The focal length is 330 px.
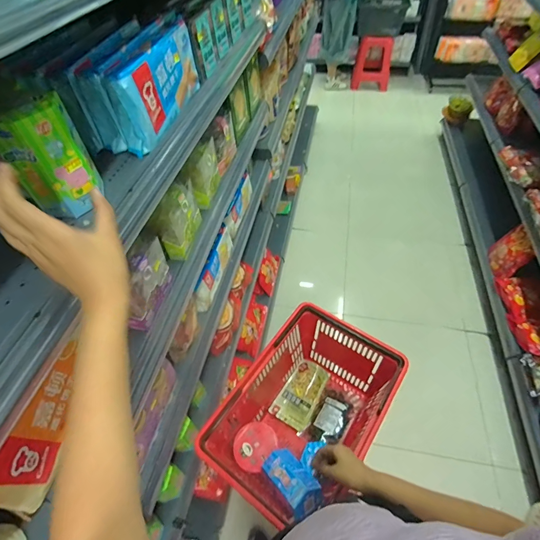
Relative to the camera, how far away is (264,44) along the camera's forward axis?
100.8cm

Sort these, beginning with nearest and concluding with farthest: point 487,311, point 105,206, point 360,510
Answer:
point 105,206, point 360,510, point 487,311

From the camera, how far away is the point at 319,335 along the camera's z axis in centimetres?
95.9

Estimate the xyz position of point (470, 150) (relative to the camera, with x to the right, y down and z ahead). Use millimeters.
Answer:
(1219, -727, 2019)

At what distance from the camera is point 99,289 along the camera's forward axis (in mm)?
321

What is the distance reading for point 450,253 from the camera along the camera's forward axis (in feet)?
6.204

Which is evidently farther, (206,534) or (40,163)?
(206,534)

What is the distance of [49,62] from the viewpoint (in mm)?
483

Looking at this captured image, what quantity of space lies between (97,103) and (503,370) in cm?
161.4

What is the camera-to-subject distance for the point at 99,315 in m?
0.321

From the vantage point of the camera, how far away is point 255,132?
108.2cm

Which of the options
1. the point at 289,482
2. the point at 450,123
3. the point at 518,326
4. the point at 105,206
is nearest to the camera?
the point at 105,206

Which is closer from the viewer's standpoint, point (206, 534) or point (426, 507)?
point (426, 507)

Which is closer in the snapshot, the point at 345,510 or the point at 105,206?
the point at 105,206

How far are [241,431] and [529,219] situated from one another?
4.474ft

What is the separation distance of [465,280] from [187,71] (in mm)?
1609

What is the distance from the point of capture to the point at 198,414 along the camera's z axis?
38.11 inches

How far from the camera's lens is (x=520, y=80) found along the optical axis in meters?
1.529

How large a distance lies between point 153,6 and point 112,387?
748 millimetres

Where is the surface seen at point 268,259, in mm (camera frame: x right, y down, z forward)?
(-6, -50, 1589)

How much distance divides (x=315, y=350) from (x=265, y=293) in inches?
22.32

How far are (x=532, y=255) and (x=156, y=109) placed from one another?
1.529m

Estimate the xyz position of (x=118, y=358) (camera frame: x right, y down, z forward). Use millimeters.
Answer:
(-150, 88, 329)
